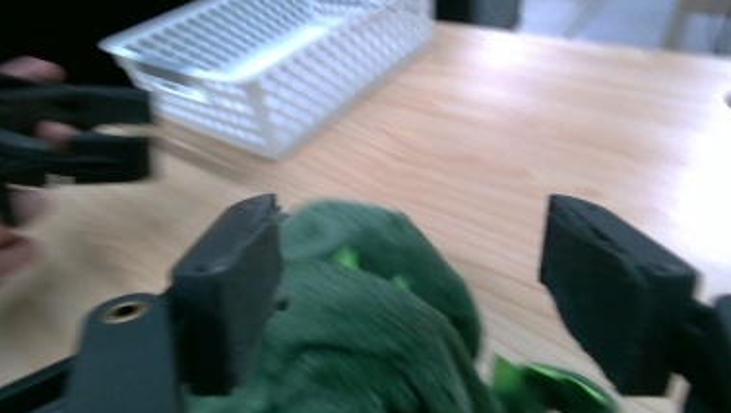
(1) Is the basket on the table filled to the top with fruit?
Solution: No, it isn't.
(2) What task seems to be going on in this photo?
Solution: A gripper seems to be reaching for a soft green object on the table, perhaps to pick it up.
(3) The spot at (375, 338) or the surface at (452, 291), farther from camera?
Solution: surface at (452, 291)
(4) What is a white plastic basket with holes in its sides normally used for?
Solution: It is normally used for holding and organising items.
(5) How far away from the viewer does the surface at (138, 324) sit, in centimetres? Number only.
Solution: 6.2
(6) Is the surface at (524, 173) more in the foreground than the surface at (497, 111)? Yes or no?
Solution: Yes.
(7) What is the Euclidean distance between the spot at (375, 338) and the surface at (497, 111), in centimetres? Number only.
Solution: 31.1
